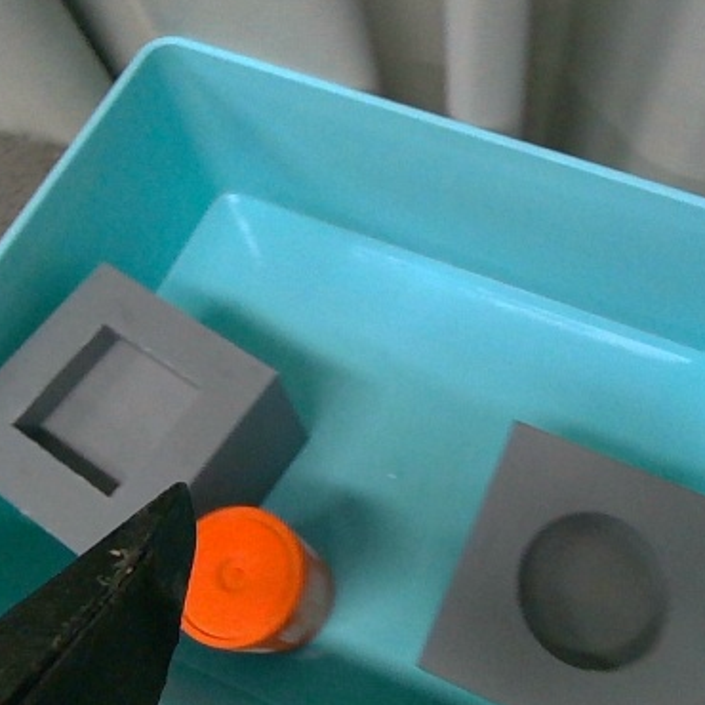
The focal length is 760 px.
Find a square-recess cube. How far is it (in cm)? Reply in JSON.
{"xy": [124, 401], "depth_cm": 29.3}
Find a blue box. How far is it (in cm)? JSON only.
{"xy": [446, 281], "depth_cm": 38.9}
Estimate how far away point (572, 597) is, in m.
0.255
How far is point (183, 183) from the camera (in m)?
0.378
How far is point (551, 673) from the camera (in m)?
0.237
